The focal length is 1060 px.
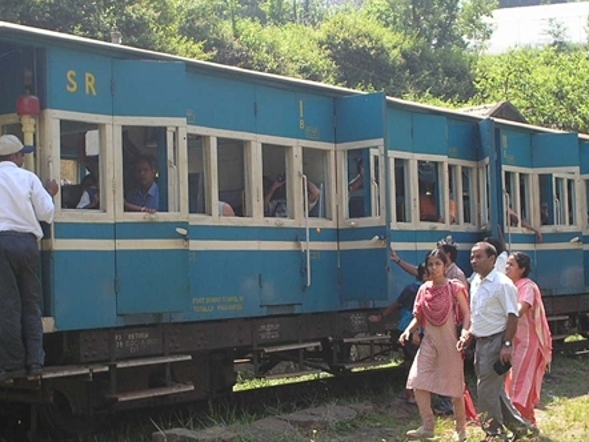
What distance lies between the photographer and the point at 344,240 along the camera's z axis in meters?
11.3

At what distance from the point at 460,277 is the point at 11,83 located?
4.59 m

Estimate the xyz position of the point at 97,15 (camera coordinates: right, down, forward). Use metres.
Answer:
(-5.87, -6.15, 31.71)

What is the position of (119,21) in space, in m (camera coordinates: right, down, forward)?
(-5.31, -6.05, 32.19)

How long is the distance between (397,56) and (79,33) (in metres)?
17.5

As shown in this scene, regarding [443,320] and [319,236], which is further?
[319,236]

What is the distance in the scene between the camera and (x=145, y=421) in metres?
9.93

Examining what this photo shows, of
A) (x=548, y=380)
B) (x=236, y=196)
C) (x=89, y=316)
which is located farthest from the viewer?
(x=548, y=380)

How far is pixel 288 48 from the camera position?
135 feet

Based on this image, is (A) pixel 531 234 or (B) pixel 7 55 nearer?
(B) pixel 7 55

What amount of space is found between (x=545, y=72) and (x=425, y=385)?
70.9 ft

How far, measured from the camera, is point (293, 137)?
1092 cm

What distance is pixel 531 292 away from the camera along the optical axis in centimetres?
868

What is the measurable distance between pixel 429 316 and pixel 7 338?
3.29 m

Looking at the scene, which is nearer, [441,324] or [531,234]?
[441,324]

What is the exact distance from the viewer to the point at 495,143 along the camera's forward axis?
13384mm

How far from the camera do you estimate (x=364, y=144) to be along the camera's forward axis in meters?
11.2

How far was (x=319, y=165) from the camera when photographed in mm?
11429

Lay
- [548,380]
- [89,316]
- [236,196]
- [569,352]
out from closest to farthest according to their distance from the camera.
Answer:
[89,316] → [236,196] → [548,380] → [569,352]

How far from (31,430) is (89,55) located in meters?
3.18

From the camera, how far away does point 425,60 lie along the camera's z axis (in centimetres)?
4572

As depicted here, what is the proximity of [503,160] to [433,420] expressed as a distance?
543 centimetres

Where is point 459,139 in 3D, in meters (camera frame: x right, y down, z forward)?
(2.08, -1.03, 13.28)
